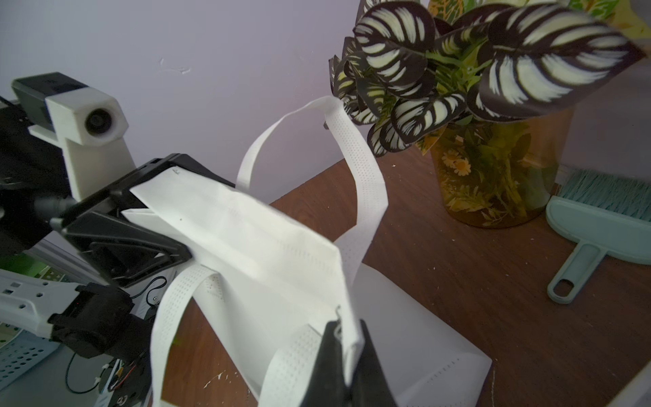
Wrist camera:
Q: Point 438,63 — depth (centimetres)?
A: Around 17.0 centimetres
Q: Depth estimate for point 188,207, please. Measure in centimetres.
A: Around 15.6 centimetres
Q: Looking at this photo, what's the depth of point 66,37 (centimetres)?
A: Around 42.7 centimetres
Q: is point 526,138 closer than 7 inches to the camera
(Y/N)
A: N
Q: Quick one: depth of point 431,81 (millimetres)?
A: Around 180 millimetres
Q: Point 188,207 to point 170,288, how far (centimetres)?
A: Around 5.3 centimetres
